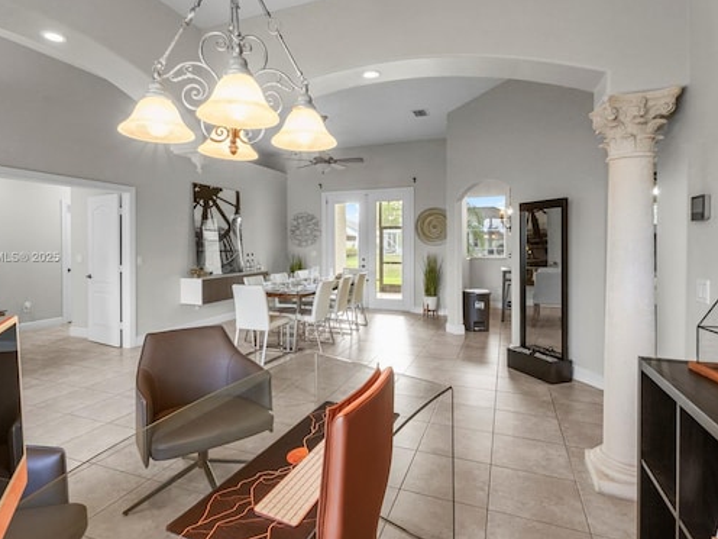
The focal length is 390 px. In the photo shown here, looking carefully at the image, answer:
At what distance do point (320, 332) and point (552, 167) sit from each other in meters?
3.83

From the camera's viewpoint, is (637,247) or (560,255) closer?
(637,247)

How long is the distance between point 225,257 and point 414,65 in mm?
4990

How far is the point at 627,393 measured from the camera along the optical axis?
2.40m

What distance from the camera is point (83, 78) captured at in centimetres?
447

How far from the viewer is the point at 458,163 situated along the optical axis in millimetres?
5724

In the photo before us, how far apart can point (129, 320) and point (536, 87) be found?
5.77 metres

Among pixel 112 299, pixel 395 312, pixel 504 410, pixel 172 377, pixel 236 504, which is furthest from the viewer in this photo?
pixel 395 312

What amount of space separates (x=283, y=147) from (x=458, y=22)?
1566mm

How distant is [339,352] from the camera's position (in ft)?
16.5

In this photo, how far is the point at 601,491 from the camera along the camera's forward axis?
7.65ft

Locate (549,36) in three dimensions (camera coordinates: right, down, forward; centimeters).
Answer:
(118, -145, 247)

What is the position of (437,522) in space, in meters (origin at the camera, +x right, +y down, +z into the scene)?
(0.39, 1.27, 2.04)

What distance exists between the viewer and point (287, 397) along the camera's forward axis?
2.14 m

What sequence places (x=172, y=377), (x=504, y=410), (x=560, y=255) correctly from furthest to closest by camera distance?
(x=560, y=255) → (x=504, y=410) → (x=172, y=377)

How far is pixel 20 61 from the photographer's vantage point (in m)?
3.86

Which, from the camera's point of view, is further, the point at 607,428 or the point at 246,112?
the point at 607,428

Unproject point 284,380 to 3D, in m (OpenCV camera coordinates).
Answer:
(-0.44, 0.64, 2.27)

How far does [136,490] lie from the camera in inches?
57.1

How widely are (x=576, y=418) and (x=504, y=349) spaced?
198 cm

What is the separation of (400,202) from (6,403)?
7.40m

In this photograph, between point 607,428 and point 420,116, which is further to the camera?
point 420,116

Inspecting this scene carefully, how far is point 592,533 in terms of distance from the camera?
2.01m
